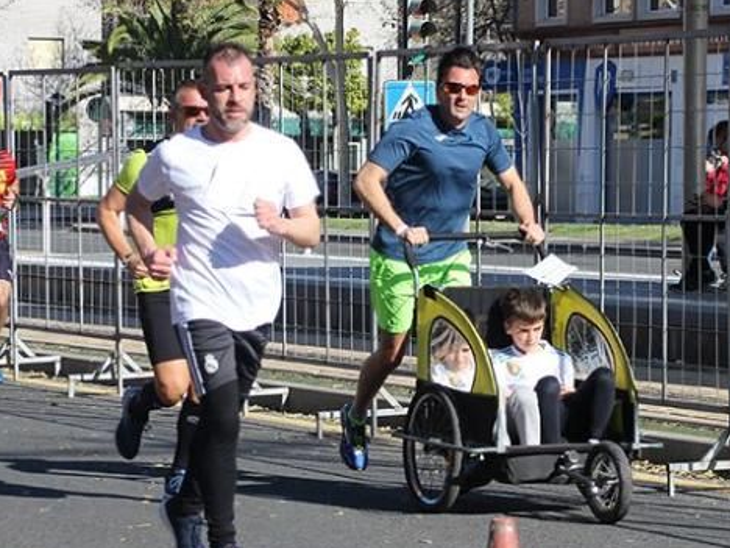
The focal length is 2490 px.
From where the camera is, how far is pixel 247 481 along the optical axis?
12.0 m

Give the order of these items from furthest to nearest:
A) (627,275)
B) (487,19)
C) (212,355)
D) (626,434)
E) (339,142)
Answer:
(487,19)
(339,142)
(627,275)
(626,434)
(212,355)

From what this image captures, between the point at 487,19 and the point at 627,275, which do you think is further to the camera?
the point at 487,19

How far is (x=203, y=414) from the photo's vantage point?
28.5ft

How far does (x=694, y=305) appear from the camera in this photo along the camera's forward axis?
12.2 meters

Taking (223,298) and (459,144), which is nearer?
(223,298)

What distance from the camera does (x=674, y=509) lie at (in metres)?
11.0

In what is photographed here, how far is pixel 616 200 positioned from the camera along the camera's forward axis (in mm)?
12591

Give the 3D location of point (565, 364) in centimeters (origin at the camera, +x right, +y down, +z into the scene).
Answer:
(87, 39, 1073)

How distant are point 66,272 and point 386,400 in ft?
13.9

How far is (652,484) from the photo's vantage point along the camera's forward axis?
39.0ft

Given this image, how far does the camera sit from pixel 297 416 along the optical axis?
49.9ft

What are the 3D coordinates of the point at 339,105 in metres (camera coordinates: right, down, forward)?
(-0.16, -1.03, 15.16)

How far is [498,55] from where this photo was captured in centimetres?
1336

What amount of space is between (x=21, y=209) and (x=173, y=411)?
3.05 metres

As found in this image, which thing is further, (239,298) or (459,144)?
(459,144)

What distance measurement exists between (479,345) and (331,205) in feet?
14.9

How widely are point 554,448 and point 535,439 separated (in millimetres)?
131

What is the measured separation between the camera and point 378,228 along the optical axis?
11710 mm

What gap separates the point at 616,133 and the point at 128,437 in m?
2.92

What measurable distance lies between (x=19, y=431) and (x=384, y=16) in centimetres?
6225

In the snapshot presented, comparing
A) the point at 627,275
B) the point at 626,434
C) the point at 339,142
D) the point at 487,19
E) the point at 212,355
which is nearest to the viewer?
the point at 212,355

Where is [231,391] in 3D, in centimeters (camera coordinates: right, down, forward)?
(-46, 41, 870)
